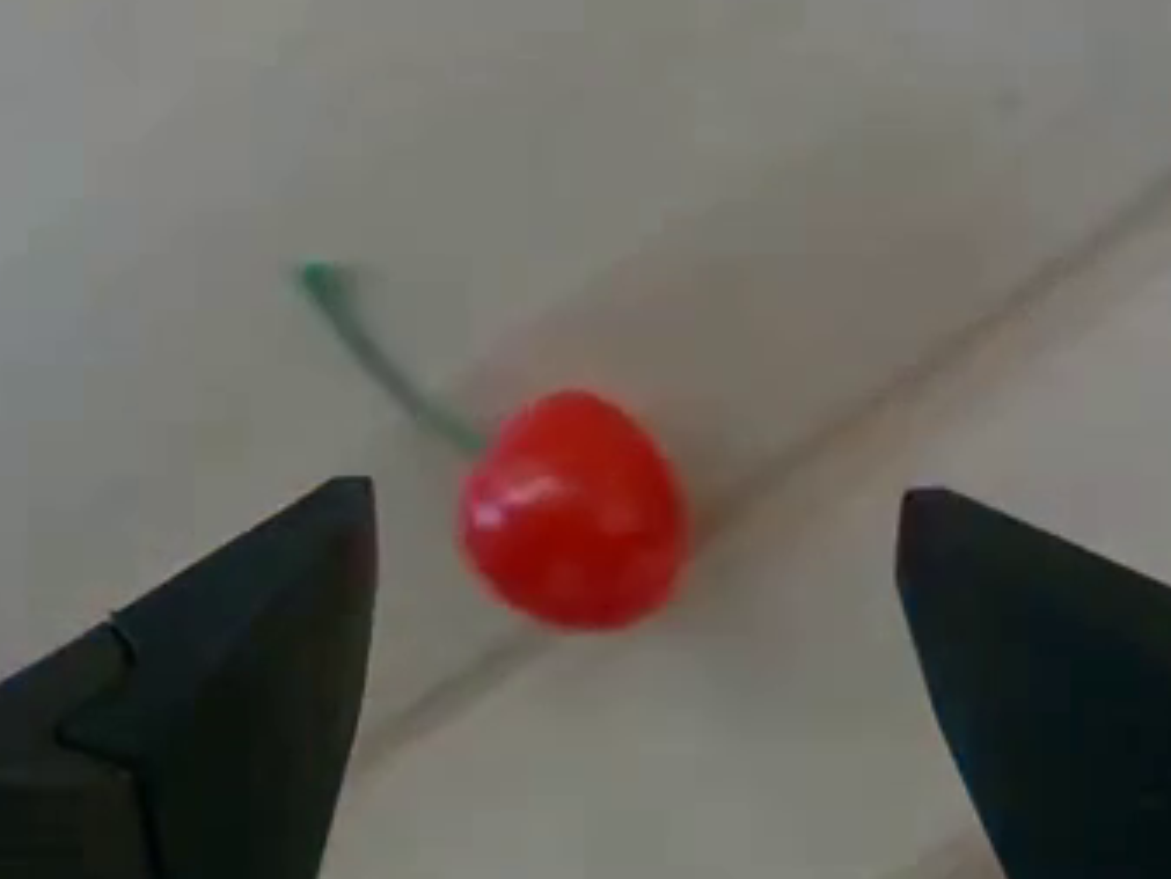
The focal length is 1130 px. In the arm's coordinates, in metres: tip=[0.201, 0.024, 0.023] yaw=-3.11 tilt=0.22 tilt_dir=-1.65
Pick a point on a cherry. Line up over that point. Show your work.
Cherry: at (575, 508)
Spot straight below the gripper: (635, 513)
Gap right in the image ≈ -0.006 m
Gap up in the image ≈ 0.000 m
Image right, in the arm's axes = (cos(yaw), sin(yaw)) = (cos(-3.11), sin(-3.11)) = (-1.000, -0.032)
Image up, in the arm's axes = (-sin(yaw), cos(yaw)) = (0.032, -1.000)
Move = gap right · image right + gap up · image up = -0.006 · (-1.000, -0.032) + 0.000 · (0.032, -1.000) = (0.006, 0.000) m
Goal = tip + move = (0.201, 0.024) + (0.006, 0.000) = (0.207, 0.024) m
Length of the move = √(0.006² + 0.000²) = 0.006 m
Lined up before moving (within 0.02 m)? 0.006 < 0.02, so yes
